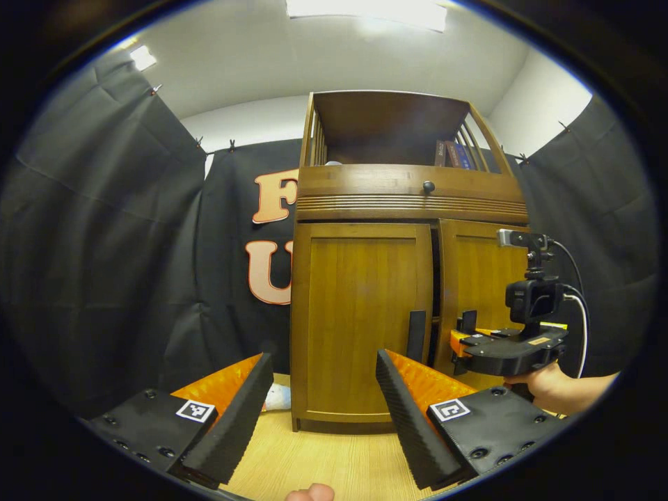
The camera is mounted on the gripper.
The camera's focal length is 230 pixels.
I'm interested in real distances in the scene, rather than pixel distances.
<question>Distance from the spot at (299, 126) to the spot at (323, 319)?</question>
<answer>215.2 centimeters.</answer>
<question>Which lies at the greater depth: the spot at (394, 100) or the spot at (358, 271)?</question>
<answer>The spot at (394, 100).</answer>
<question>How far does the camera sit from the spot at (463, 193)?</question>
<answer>43.4 centimeters.</answer>
